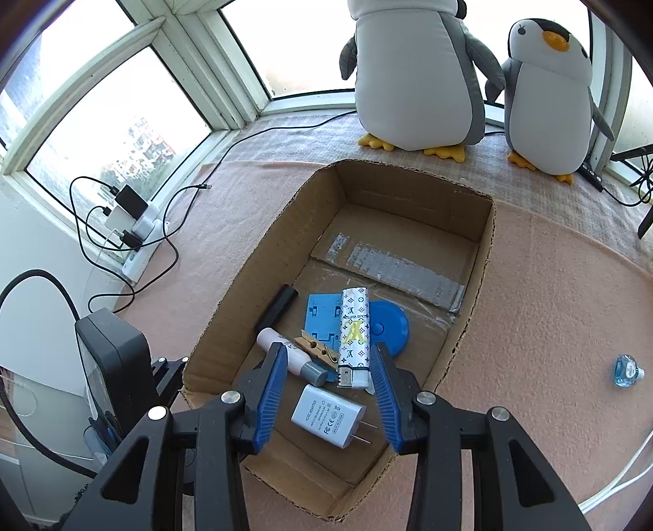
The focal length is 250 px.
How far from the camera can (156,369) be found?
0.181m

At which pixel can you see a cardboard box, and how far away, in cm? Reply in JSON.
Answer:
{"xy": [260, 260], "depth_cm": 21.9}

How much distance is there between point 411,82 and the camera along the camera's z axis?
0.223 metres

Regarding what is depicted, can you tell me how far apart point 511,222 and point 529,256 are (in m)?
0.043

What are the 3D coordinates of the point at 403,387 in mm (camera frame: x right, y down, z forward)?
(28, 43, 81)

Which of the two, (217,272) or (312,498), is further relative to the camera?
(217,272)

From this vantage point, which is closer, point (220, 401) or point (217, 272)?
point (220, 401)

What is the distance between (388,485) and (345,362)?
0.114 meters

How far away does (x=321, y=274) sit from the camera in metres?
0.250

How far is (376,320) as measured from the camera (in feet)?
0.643

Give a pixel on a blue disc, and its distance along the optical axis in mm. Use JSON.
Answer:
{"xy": [390, 326], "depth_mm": 190}

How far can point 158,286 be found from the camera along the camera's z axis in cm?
34.0

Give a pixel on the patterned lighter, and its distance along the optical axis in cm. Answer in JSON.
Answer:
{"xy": [355, 335], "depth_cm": 18.2}

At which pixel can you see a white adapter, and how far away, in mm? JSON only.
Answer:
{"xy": [326, 415], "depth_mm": 159}

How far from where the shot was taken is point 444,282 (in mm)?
203

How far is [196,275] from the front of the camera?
31.8 centimetres

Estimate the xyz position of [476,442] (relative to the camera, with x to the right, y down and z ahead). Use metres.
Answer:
(0.049, 0.056, 0.056)

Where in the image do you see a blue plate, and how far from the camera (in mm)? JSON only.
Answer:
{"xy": [320, 316], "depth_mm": 219}

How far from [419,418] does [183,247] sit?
400 millimetres

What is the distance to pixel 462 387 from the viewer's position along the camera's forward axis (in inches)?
6.42

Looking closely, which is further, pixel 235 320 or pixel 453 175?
pixel 453 175

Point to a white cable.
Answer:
(622, 475)

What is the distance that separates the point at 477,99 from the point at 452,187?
16.2cm
